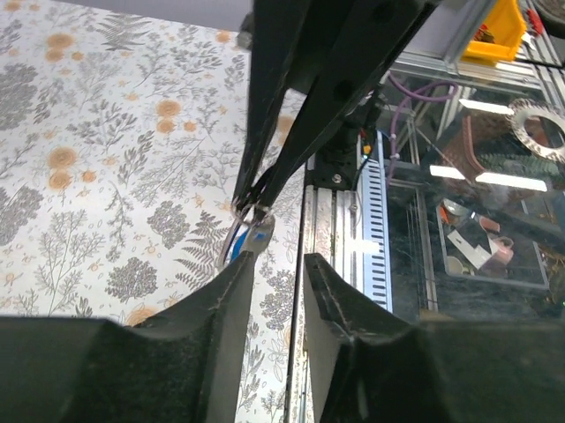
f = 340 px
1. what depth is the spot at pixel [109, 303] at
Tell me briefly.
I'd say 16.5 inches.
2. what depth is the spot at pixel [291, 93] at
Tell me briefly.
I'd say 25.2 inches.
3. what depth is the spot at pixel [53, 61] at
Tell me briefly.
I'd say 23.8 inches.
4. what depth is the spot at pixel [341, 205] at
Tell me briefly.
I'd say 21.0 inches.
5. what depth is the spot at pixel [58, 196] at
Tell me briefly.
I'd say 18.8 inches.
